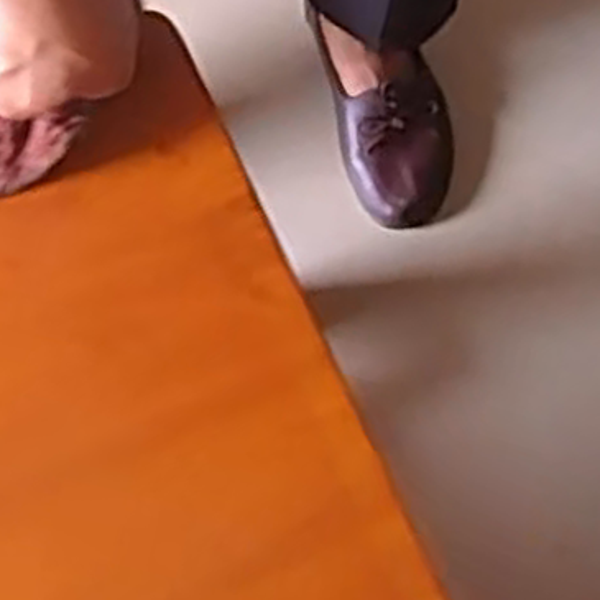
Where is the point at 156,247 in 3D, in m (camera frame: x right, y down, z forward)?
(-0.064, -0.024, 0.555)

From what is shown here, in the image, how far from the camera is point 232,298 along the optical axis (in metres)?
0.547

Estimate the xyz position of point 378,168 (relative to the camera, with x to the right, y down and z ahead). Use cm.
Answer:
(6.5, -10.8, 98.8)

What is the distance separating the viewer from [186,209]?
1.837 feet

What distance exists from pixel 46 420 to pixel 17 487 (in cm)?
3.0

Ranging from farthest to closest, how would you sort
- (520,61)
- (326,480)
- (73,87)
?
1. (520,61)
2. (326,480)
3. (73,87)

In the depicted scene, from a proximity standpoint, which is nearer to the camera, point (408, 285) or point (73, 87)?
point (73, 87)

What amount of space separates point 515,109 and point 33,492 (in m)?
0.622

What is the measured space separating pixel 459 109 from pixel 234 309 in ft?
1.706

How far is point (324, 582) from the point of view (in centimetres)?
52.2

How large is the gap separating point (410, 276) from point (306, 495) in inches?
20.38

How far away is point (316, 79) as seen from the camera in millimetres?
1053

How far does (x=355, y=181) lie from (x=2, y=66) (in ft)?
1.826

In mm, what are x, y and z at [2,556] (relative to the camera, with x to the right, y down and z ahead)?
(-123, 105, 535)

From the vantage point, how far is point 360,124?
0.985 m

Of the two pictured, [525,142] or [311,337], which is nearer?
[311,337]

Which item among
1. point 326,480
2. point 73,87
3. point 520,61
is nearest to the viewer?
point 73,87

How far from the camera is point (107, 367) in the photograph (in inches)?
21.48

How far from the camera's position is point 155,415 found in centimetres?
54.1

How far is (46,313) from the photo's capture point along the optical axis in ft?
1.805

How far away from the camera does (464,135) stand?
3.332 ft

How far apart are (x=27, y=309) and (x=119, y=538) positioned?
106mm
